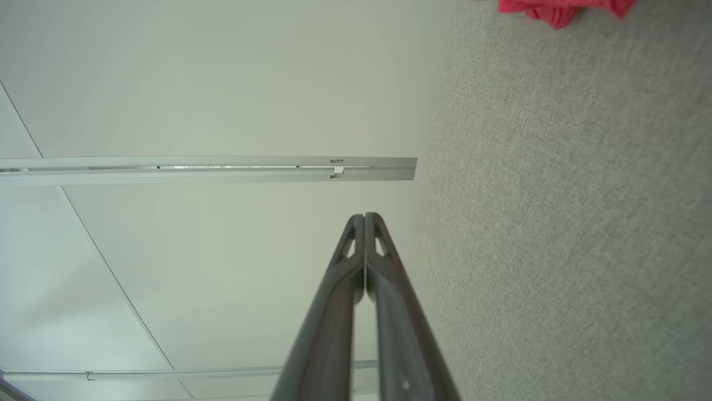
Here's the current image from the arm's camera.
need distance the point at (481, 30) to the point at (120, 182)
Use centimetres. about 91.7 cm
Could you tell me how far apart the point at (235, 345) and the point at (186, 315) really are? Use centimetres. about 25.5 cm
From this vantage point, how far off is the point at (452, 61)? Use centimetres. about 28.4 cm
